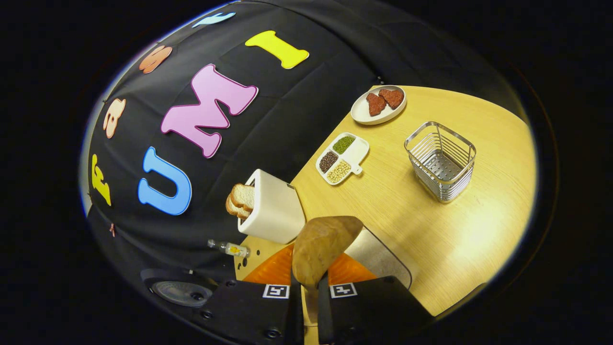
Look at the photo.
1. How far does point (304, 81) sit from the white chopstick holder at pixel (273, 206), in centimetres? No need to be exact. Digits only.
57
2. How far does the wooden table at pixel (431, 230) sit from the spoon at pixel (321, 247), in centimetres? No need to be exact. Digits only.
24
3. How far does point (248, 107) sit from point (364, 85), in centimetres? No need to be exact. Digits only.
59
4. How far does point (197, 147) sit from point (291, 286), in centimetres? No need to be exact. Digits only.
63
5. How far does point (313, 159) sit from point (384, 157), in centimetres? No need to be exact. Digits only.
29
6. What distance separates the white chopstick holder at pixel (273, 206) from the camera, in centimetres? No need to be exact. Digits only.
36
